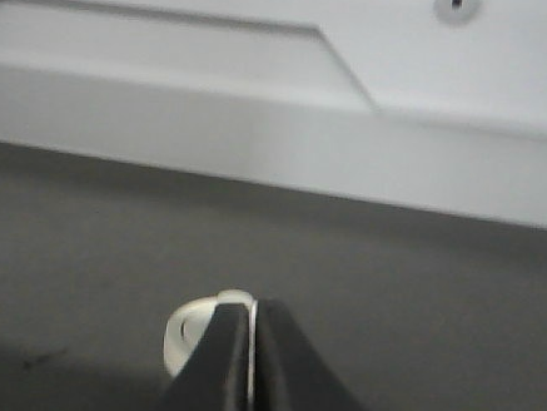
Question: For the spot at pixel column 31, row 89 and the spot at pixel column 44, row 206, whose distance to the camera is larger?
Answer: the spot at pixel column 31, row 89

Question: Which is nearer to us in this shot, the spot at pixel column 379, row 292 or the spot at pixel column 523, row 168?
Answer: the spot at pixel column 379, row 292

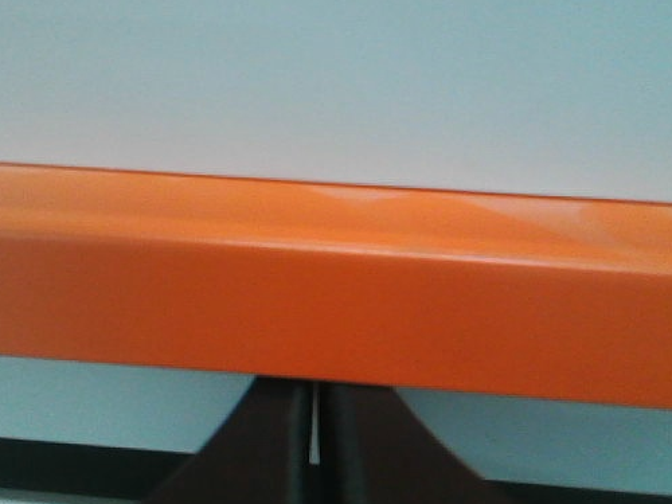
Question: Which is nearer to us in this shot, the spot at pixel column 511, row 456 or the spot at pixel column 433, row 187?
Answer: the spot at pixel column 433, row 187

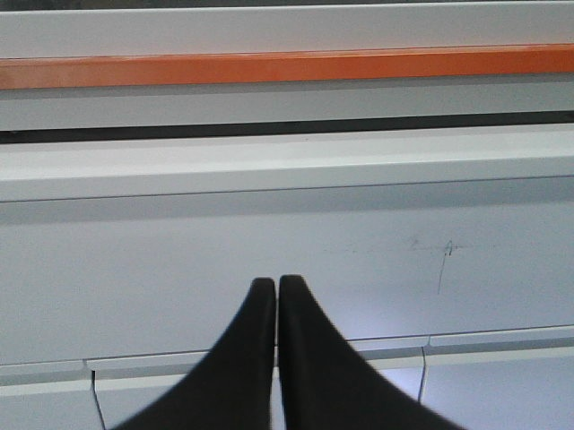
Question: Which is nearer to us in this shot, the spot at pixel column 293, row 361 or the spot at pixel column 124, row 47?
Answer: the spot at pixel column 293, row 361

